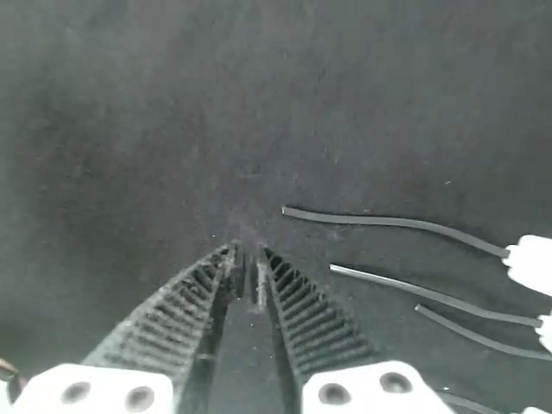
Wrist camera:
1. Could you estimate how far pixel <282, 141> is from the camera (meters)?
0.218 meters or so.
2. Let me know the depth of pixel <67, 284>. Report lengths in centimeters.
I'd say 23.8 centimeters.
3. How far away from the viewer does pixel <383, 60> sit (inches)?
I'd estimate 8.2 inches.
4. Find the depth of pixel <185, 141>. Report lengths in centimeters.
Depth: 22.0 centimeters.
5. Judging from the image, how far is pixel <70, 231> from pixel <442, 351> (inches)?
9.1 inches
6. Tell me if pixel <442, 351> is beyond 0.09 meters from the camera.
yes
